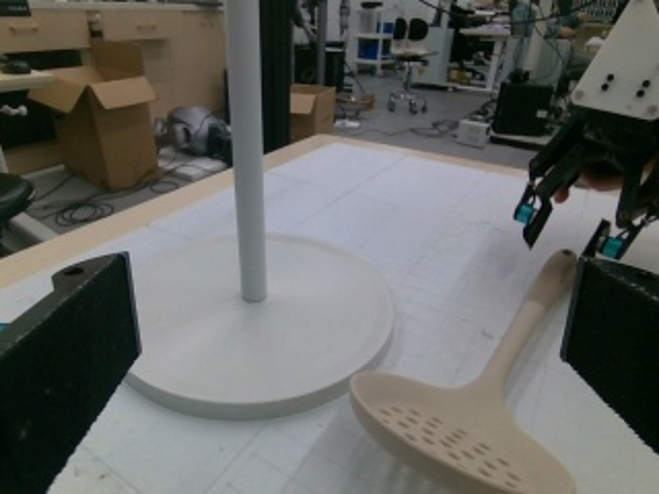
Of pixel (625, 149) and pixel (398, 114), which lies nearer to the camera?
Pixel (625, 149) is closer to the camera.
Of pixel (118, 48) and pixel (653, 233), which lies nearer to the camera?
Pixel (653, 233) is closer to the camera.
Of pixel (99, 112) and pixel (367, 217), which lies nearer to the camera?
Pixel (367, 217) is closer to the camera.
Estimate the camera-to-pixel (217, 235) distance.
Somewhere near 444 mm.
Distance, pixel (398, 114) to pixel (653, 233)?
roughly 3449 mm
